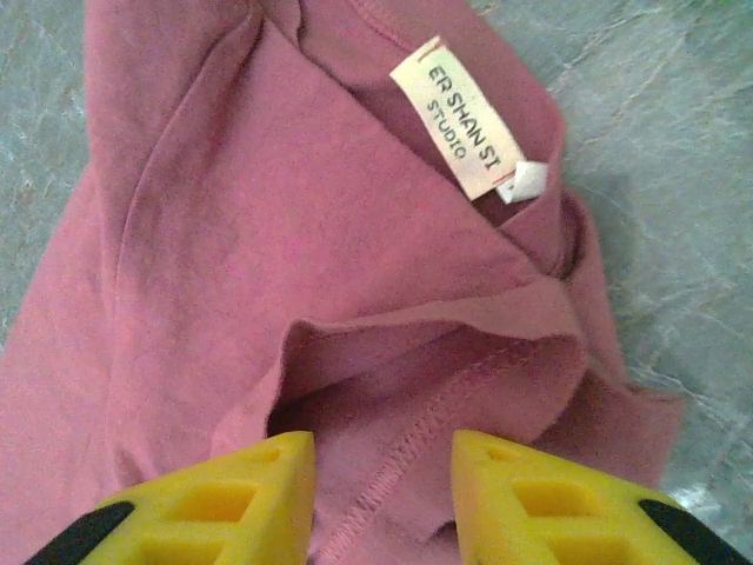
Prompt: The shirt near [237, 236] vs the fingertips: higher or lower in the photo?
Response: Higher.

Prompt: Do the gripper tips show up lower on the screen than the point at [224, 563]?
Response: No.

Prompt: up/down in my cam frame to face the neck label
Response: Up.

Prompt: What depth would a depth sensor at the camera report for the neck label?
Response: 11.9 centimeters.

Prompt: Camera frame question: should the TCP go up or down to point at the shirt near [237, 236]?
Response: Up.

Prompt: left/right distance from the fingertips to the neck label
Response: Right 2.1 centimeters.

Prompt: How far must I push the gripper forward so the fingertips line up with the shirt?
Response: 7.2 centimeters.

